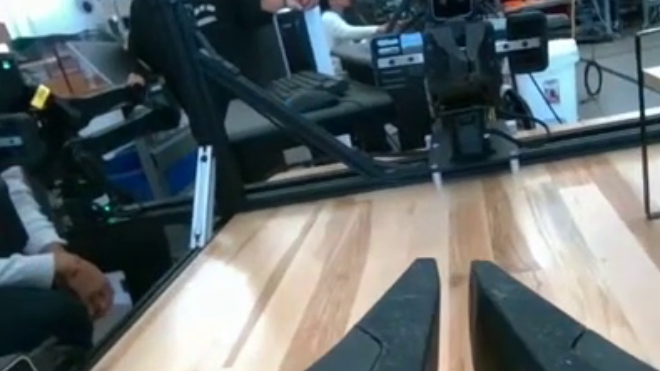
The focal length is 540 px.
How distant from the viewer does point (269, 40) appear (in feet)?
6.728

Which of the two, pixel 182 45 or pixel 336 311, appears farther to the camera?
pixel 182 45

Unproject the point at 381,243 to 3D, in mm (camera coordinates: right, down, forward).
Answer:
(60, 65, 602)

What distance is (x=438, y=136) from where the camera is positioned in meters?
0.805

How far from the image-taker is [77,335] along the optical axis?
1310 millimetres

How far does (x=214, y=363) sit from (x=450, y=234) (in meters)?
0.272

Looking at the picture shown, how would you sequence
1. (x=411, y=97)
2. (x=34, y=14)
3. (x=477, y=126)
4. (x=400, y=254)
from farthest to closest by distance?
(x=34, y=14) → (x=411, y=97) → (x=477, y=126) → (x=400, y=254)

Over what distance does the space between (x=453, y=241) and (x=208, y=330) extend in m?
0.259

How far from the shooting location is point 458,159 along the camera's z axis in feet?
2.440

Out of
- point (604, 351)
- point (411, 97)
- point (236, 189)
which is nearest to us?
point (604, 351)

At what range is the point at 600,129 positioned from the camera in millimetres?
751

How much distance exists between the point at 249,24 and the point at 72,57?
688 mm

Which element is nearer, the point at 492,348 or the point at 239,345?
the point at 492,348

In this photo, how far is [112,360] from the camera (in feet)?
1.708

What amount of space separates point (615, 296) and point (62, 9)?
14.113 ft

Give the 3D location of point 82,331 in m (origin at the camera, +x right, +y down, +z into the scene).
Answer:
(-0.560, 0.336, 1.317)

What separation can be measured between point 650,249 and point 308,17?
5.602ft

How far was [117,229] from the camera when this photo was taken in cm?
90.3

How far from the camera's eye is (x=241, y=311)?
1.773ft

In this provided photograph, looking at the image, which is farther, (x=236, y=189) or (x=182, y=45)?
(x=236, y=189)

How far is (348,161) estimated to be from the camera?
2.585 ft

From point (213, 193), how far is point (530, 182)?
0.434 meters

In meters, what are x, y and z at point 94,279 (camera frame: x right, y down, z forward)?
(-0.564, 0.230, 1.394)
